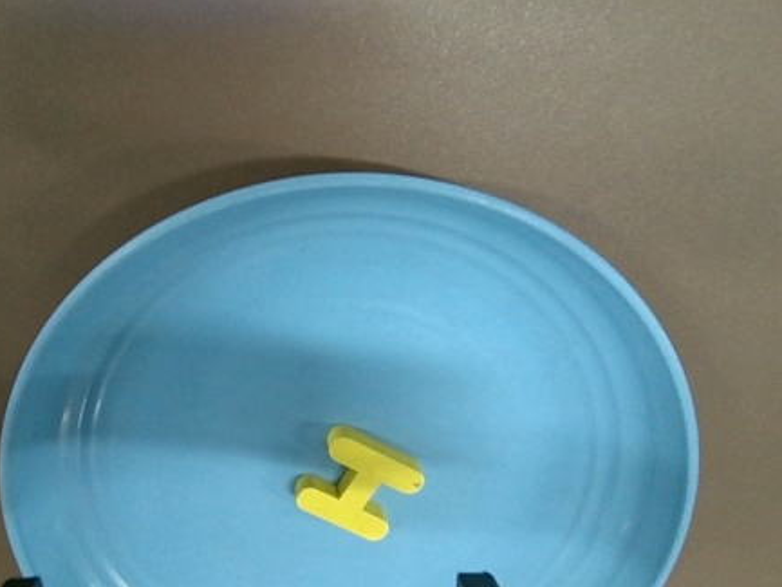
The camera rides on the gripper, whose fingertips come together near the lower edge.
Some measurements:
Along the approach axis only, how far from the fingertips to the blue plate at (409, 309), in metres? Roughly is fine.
0.04 m
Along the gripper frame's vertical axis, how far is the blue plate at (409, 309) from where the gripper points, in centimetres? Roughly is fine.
up: 6 cm
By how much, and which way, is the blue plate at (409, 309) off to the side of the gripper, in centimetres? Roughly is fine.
right: 4 cm
